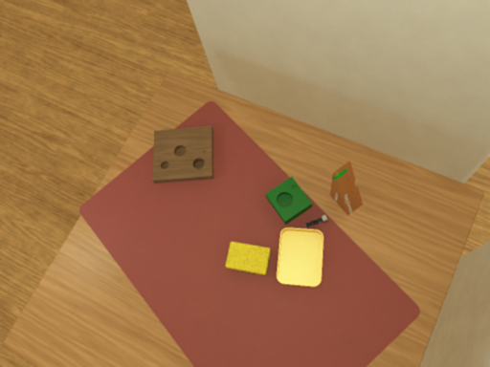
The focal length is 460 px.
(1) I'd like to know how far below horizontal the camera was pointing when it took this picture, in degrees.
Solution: 69°
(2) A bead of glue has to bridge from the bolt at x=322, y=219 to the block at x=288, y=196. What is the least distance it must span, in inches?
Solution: 1 in
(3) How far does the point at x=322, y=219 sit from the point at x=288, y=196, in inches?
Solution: 4 in
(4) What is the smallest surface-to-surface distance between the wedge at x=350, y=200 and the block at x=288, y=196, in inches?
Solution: 2 in
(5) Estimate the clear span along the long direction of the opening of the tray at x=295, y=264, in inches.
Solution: 5 in
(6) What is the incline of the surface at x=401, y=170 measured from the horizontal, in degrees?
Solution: 0°
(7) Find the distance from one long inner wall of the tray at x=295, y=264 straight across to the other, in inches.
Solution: 3 in
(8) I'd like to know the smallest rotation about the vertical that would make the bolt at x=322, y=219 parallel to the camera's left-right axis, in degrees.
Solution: 19°
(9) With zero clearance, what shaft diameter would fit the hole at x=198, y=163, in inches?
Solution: 1 in
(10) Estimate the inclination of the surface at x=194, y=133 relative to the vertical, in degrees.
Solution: 90°
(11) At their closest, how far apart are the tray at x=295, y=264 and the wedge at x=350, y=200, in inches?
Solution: 3 in
